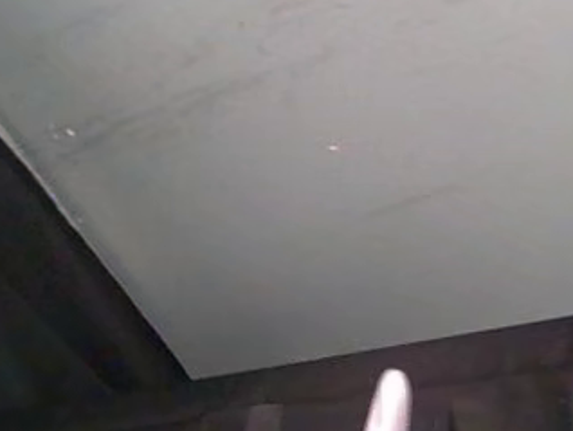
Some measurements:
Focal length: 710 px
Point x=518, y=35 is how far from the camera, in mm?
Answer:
638
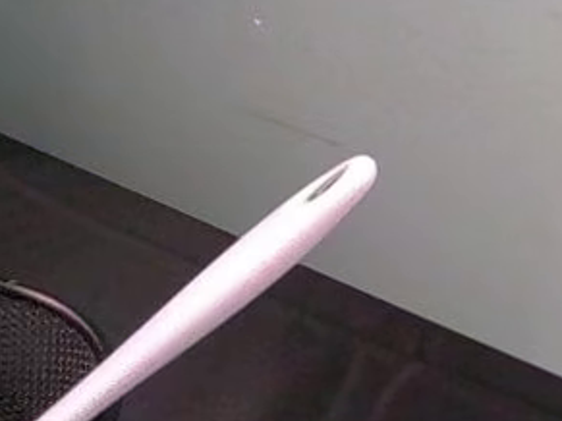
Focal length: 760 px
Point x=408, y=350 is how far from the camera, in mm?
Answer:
388
